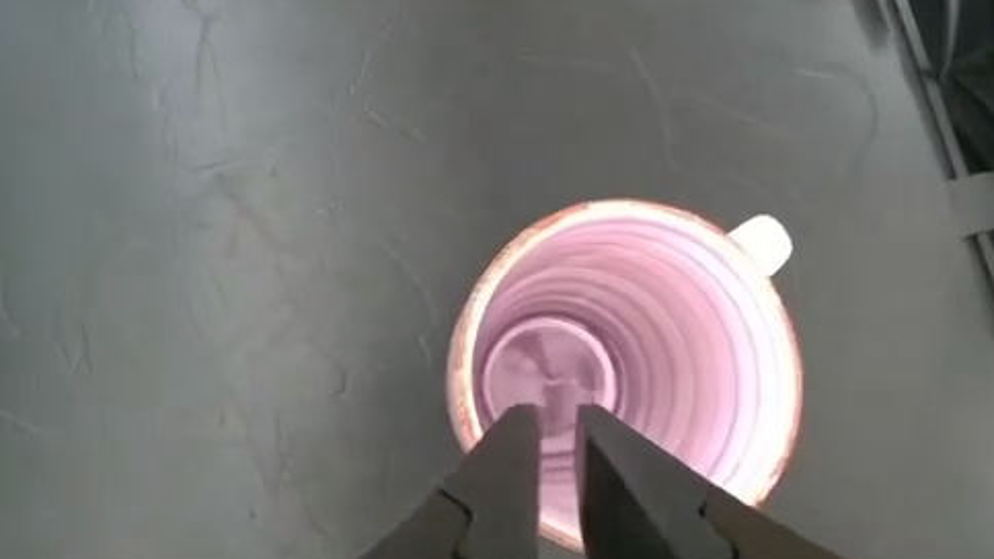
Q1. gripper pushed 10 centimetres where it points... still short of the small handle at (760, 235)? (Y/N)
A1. Y

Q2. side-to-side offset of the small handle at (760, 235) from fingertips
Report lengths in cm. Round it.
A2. 10 centimetres right

